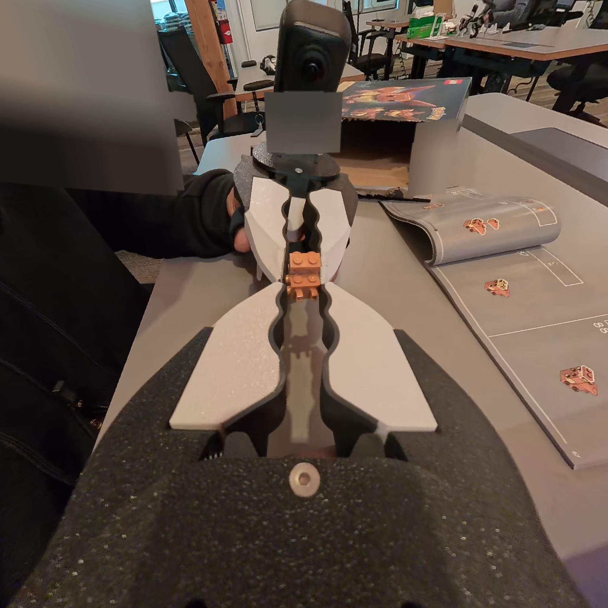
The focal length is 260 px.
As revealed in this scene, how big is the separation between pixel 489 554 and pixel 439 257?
258mm

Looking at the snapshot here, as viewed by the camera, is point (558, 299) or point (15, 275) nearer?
point (15, 275)

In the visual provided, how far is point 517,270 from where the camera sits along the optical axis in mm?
259

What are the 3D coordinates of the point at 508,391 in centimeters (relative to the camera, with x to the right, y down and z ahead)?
(15.3, 6.6, 19.1)

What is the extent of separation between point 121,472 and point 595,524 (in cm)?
23.4

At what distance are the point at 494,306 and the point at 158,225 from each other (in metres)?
0.38

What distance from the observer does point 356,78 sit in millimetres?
1479

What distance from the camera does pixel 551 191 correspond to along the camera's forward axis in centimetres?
34.9

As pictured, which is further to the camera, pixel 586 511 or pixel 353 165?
pixel 353 165

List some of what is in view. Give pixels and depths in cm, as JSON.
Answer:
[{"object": "orange-brown studded bricks", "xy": [302, 283], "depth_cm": 13.6}, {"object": "open printed box", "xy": [395, 115], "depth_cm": 39.0}, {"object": "open instruction booklet", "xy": [526, 329], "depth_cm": 21.8}]

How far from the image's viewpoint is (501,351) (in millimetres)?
208

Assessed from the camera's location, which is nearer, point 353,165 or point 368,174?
point 368,174

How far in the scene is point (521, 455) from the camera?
0.16 m

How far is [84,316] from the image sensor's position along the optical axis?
0.22 metres

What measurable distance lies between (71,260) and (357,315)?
264mm

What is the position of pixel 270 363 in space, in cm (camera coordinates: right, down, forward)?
(-1.1, 1.9, 8.0)

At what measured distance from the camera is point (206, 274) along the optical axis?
1.035ft

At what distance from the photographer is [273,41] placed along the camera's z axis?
4.61m
